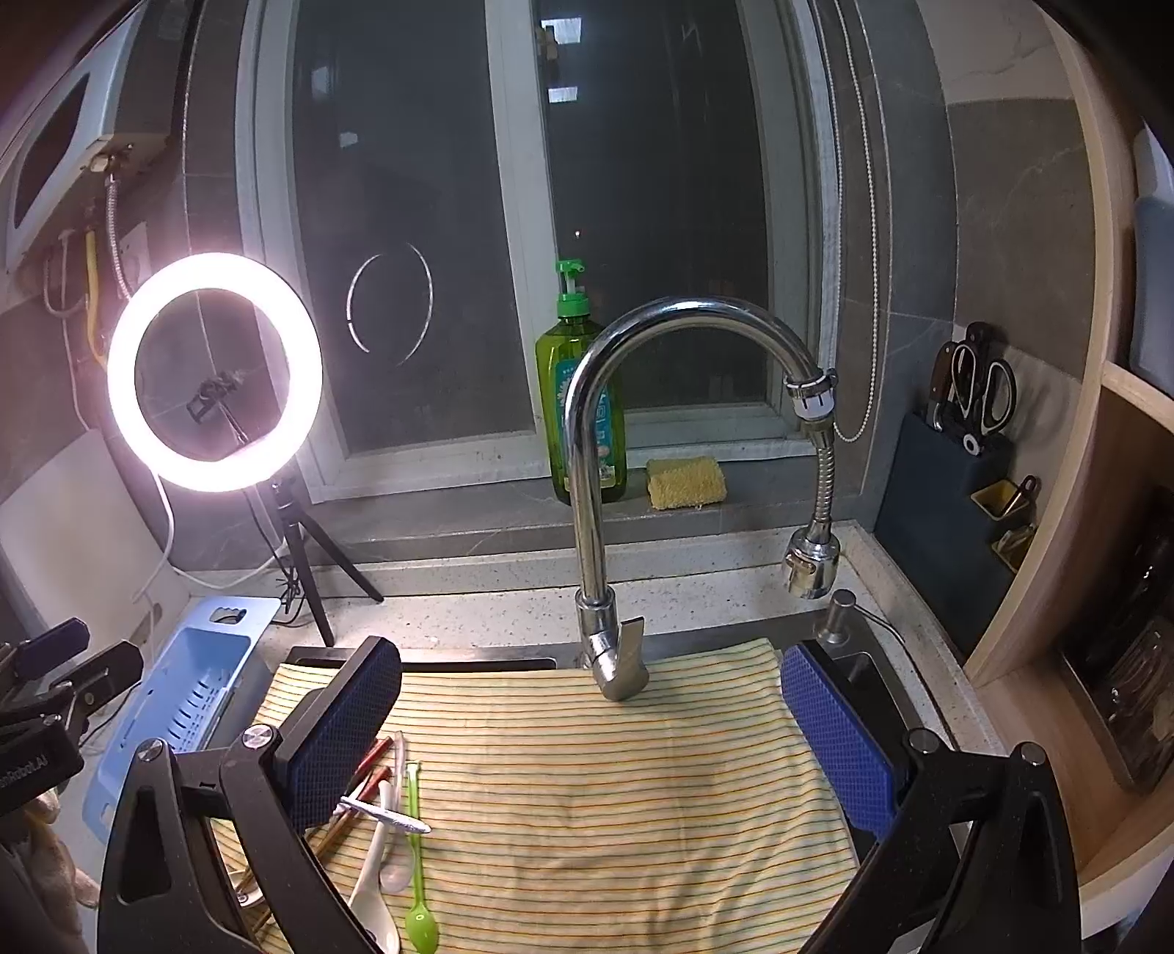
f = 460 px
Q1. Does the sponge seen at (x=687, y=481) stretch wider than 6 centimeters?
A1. Yep.

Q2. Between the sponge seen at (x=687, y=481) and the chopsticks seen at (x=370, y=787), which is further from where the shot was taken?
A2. The sponge.

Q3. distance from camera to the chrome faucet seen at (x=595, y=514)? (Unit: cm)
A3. 34.0 centimeters.

